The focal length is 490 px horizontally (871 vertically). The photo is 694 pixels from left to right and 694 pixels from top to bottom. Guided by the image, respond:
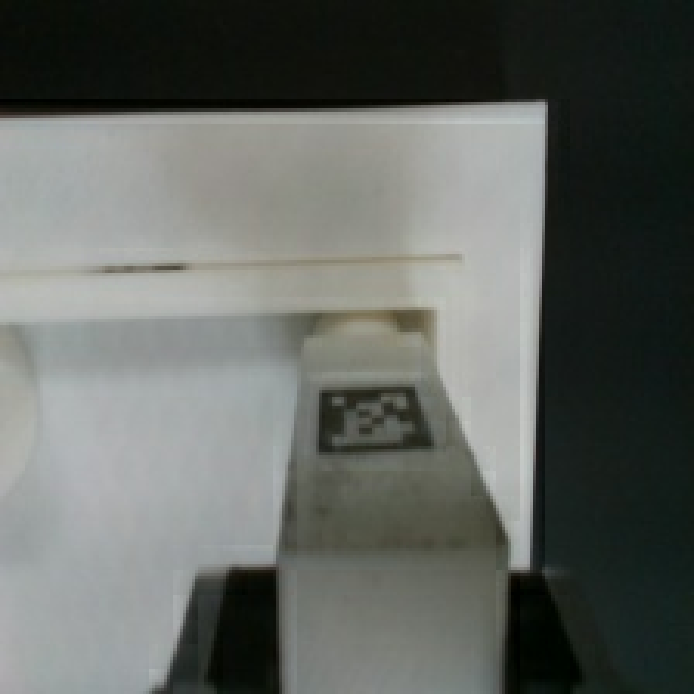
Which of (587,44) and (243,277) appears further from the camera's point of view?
(587,44)

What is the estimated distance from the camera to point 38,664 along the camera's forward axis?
0.16 meters

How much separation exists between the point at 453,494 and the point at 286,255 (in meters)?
0.07

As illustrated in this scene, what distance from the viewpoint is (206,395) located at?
15.4cm

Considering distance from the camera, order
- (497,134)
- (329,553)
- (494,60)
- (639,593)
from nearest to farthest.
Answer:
1. (329,553)
2. (497,134)
3. (494,60)
4. (639,593)

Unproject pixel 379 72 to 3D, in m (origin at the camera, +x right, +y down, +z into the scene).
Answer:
(0.008, -0.044, 0.143)

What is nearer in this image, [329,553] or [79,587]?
[329,553]

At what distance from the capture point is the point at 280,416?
156mm

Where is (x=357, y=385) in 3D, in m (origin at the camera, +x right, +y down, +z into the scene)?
(0.001, 0.005, 0.094)

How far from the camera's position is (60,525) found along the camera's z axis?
15.8cm

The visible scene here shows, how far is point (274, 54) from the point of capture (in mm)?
141

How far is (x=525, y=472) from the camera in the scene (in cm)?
13.1

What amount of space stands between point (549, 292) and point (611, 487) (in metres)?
0.04

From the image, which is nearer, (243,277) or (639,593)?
(243,277)

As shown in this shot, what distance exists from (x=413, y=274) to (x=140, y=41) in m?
0.09

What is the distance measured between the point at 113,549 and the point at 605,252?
0.17 m

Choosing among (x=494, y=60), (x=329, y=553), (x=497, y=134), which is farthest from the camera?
(x=494, y=60)

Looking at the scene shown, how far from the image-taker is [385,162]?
12.0cm

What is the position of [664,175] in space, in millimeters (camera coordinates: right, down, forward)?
(96, -29, 150)

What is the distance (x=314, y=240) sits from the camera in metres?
0.12

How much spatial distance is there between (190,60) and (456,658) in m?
0.12

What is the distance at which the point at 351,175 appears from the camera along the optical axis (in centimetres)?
12.0

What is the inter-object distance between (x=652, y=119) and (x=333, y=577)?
0.14 metres
